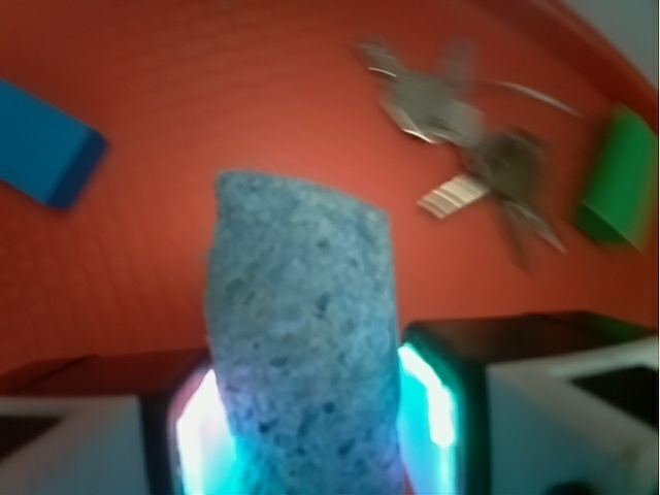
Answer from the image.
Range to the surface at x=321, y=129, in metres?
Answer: 0.129 metres
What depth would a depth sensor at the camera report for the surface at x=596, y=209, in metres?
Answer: 0.132 metres
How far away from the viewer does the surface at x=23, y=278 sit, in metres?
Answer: 0.112 metres
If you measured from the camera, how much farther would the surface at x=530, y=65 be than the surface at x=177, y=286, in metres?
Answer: 0.024 metres
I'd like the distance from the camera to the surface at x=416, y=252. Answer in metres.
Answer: 0.133 metres
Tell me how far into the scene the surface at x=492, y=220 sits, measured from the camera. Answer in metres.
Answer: 0.138 metres
